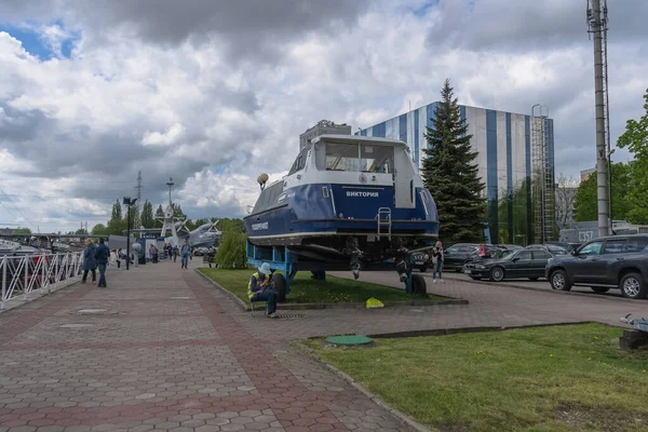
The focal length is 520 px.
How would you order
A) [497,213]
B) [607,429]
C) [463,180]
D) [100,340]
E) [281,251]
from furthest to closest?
[497,213] → [463,180] → [281,251] → [100,340] → [607,429]

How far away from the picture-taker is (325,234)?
37.0ft

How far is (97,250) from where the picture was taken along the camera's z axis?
19.2 meters

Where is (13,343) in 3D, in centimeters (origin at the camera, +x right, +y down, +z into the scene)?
(-471, 194, 795)

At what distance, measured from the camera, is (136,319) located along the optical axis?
425 inches

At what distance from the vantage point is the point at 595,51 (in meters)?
20.5

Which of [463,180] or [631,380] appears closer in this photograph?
[631,380]

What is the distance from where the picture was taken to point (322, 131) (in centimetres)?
2033

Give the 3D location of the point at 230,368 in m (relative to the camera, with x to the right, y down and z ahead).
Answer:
(-1.14, 1.86, 6.39)

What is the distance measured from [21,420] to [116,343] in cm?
360

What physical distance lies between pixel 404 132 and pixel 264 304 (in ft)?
148

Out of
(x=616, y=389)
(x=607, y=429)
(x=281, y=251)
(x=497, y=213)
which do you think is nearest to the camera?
(x=607, y=429)

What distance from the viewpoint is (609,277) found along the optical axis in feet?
49.5

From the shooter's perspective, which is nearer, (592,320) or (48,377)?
(48,377)

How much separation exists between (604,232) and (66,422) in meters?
20.7

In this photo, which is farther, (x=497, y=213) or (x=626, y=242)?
(x=497, y=213)

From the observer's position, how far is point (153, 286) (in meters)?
19.5

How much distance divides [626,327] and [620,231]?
82.9 feet

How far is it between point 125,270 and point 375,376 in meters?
29.1

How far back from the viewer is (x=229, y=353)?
7312 millimetres

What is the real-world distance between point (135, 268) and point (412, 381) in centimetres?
3244

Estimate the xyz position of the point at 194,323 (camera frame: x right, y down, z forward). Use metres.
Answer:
(-2.52, 2.10, 10.23)

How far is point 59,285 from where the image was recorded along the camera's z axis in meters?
18.1
